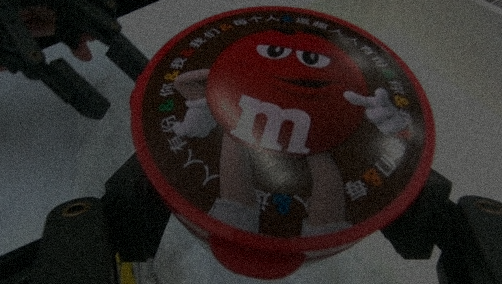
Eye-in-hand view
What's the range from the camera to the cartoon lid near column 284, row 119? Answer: 69 millimetres
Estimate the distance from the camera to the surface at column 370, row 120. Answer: 71 millimetres
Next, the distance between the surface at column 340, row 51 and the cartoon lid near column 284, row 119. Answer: 33 millimetres
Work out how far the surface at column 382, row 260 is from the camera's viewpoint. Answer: 212 millimetres
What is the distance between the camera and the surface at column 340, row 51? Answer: 83 millimetres
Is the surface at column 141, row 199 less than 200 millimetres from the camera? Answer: Yes
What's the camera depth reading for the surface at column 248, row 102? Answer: 71 millimetres
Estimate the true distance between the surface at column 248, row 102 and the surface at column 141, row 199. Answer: 39 millimetres
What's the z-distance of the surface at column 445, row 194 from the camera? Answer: 70 millimetres
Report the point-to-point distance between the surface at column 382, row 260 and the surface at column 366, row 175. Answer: 191 millimetres
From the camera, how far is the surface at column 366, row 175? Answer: 63 millimetres
